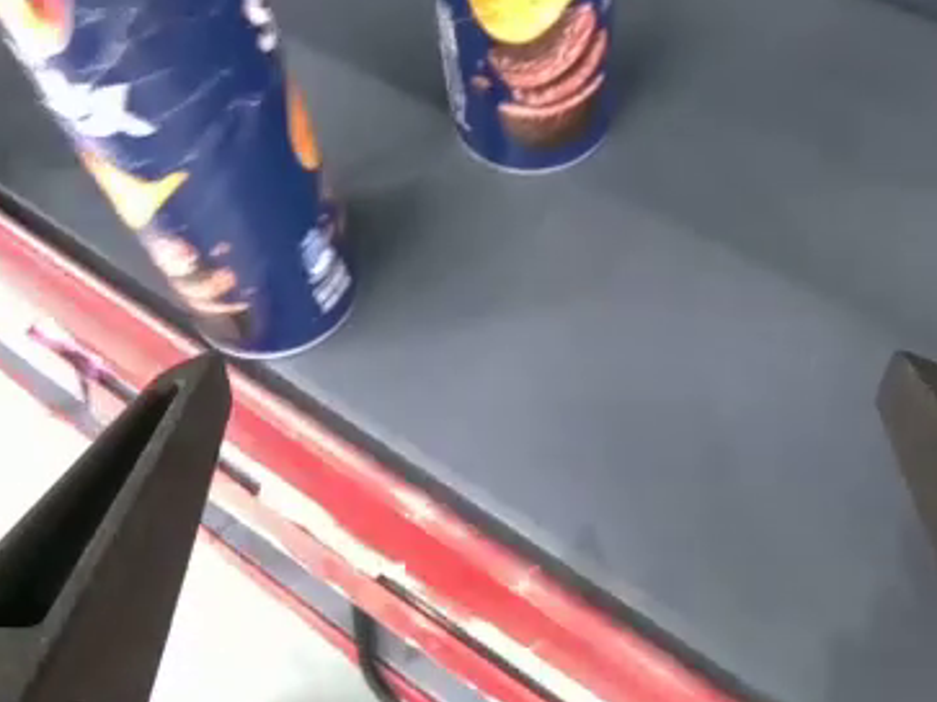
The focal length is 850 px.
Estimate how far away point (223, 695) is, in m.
1.18
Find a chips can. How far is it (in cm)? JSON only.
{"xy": [135, 21], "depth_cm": 17.3}
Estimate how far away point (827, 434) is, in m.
0.28
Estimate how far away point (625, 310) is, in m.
0.31
